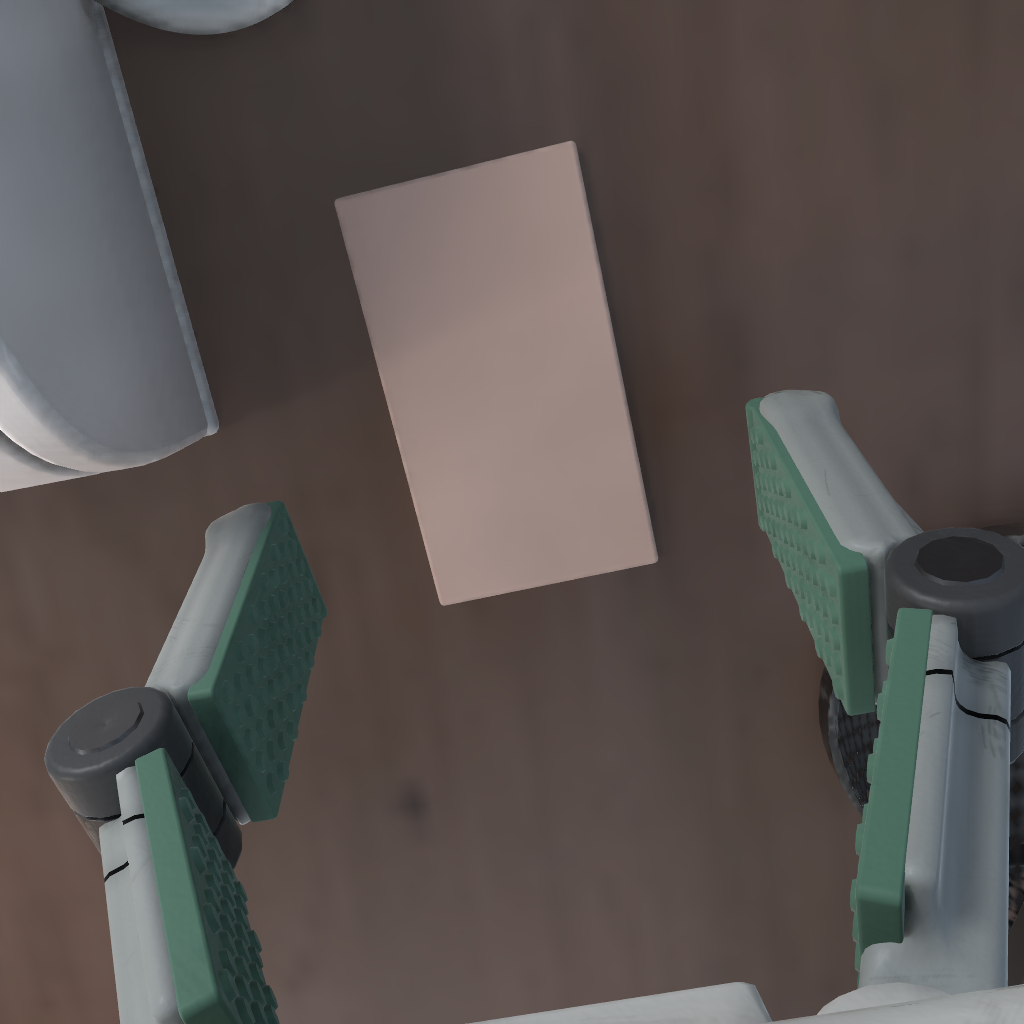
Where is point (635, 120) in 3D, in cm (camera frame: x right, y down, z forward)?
(2.4, -7.8, 19.0)

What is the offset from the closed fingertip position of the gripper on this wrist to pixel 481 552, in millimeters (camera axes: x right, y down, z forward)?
(-9, 5, 54)

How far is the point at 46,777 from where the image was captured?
23.6 cm

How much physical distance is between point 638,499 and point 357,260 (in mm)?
77

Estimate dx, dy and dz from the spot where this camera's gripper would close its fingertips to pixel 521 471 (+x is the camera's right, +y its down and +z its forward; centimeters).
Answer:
(0.0, -1.3, 4.9)

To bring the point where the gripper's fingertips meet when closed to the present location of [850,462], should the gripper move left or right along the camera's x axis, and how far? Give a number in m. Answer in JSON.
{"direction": "right", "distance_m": 0.044}

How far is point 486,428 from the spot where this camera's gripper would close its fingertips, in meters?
0.052

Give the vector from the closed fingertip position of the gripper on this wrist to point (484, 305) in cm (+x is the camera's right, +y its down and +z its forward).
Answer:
(-0.8, -4.7, 4.0)

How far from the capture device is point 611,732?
8.93 inches

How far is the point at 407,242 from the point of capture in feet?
0.641

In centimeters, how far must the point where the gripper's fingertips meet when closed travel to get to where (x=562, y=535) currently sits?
5.3

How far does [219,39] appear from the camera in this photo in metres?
0.189

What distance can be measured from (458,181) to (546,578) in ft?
0.281

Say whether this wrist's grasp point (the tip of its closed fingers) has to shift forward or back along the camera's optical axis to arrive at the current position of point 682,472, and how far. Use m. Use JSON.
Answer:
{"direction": "forward", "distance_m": 0.051}

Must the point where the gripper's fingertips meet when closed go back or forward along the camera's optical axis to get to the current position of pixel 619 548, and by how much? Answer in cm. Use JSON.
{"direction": "forward", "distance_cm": 5.3}

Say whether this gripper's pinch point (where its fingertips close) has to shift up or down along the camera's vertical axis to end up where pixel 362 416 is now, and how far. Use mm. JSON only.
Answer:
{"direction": "up", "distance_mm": 25}

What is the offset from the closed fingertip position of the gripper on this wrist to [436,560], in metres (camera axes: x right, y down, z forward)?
(-0.019, 0.007, 0.055)

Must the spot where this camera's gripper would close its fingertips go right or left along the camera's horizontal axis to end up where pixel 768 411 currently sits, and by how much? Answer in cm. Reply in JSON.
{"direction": "right", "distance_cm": 3.7}

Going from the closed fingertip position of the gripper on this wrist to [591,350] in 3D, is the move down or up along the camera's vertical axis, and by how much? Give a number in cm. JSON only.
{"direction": "up", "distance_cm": 3.8}

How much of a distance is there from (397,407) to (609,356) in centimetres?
4.6
